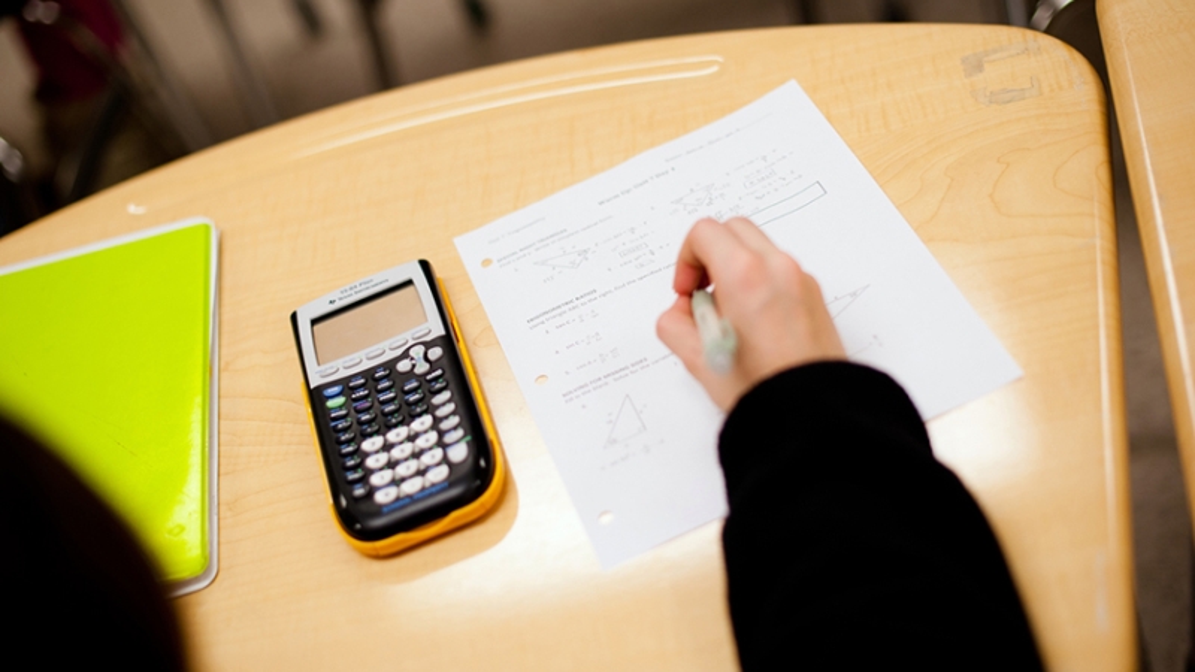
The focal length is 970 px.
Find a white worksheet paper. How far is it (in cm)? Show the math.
Location: (622, 284)
Opposite edges: (514, 374), (913, 235)
Apparent size = √((913 − 514)² + (374 − 235)²) = 423 px
True size ≈ 22.6 cm
Depth = focal length × true size / apparent size = 970 × 22.6 / 423 = 51.8 cm
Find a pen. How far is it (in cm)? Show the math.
Location: (714, 333)
Opposite edges: (699, 290), (728, 372)
Apparent size = √((728 − 699)² + (372 − 290)²) = 87 px
True size ≈ 4.2 cm
Depth = focal length × true size / apparent size = 970 × 4.2 / 87 = 46.8 cm
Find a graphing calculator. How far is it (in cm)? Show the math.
Location: (398, 409)
Opposite edges: (368, 278), (424, 538)
Apparent size = √((424 − 368)² + (538 − 278)²) = 266 px
True size ≈ 13.8 cm
Depth = focal length × true size / apparent size = 970 × 13.8 / 266 = 50.3 cm
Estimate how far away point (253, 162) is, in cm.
65.6
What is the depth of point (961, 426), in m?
0.456
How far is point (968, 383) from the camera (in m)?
0.464
